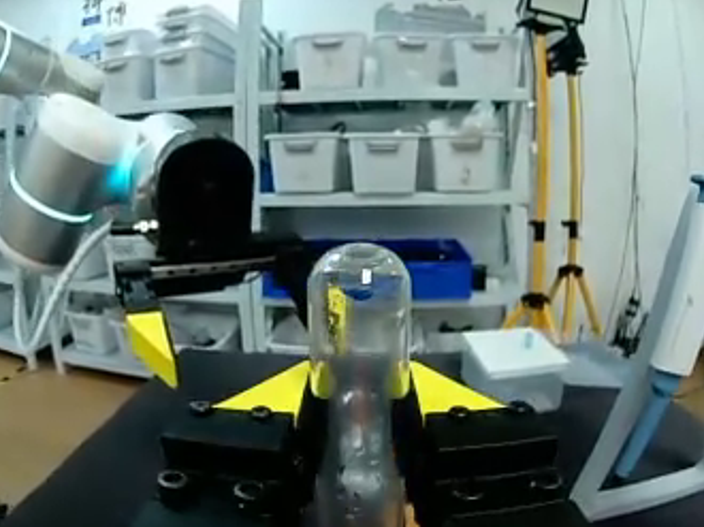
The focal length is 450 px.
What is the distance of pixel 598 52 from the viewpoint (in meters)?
2.026

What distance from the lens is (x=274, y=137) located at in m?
1.673

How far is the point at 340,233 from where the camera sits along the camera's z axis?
7.749 ft

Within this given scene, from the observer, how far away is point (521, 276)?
2.096 m

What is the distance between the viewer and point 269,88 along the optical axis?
194.3 cm

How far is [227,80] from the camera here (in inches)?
76.22

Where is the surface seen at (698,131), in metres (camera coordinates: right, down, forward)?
(2.112, -0.725, 2.049)

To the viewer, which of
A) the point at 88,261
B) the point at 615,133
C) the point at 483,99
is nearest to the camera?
the point at 483,99

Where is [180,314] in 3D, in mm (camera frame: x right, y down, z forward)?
(-857, 273, 2140)

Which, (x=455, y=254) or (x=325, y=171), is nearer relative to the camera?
(x=325, y=171)

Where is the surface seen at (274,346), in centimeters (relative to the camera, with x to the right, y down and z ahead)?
(-32.8, 35.6, 186.9)

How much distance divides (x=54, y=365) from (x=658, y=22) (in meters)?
4.088

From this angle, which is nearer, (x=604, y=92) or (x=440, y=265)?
(x=440, y=265)

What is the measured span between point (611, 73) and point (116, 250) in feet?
8.996

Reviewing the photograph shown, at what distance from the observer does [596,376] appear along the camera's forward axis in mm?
506

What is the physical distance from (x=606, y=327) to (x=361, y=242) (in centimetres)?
150.7

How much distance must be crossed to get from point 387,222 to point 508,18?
4.264 ft

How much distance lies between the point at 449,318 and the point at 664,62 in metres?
1.982

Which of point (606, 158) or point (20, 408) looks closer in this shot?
point (20, 408)

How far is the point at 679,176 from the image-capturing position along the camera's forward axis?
2109 mm

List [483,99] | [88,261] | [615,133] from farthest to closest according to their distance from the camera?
[615,133], [88,261], [483,99]

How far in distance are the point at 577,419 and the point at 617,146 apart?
2.203 metres

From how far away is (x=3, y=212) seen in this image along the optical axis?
1.128 ft
